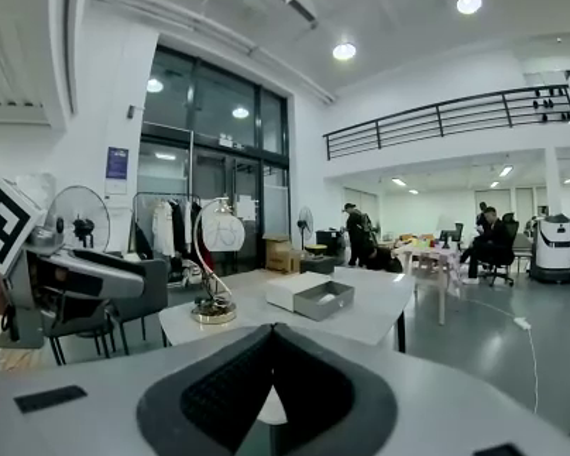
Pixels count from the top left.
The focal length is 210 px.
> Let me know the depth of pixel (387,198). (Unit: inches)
Close to 318.7 in.
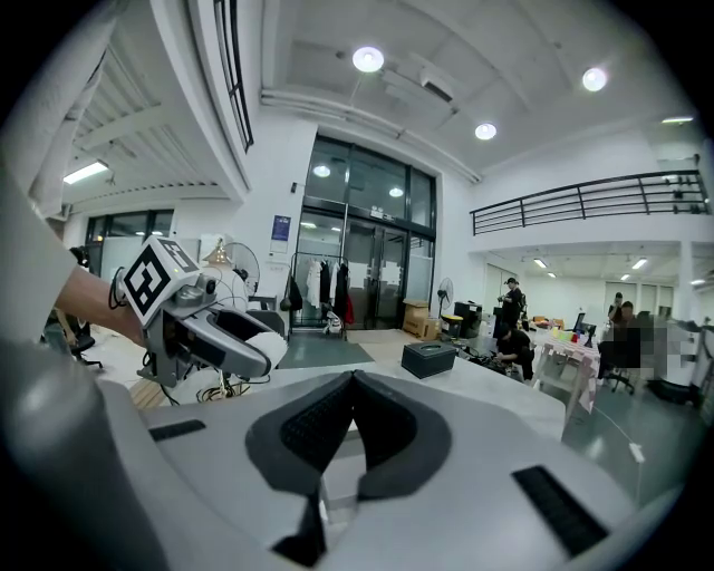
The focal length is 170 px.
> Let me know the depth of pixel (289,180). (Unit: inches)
Close to 104.3 in.
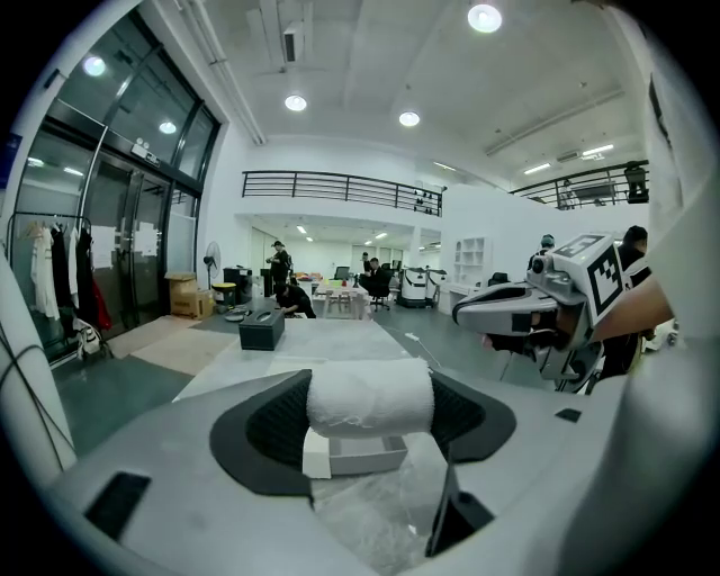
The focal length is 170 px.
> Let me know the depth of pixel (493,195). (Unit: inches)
Close to 115.5 in.
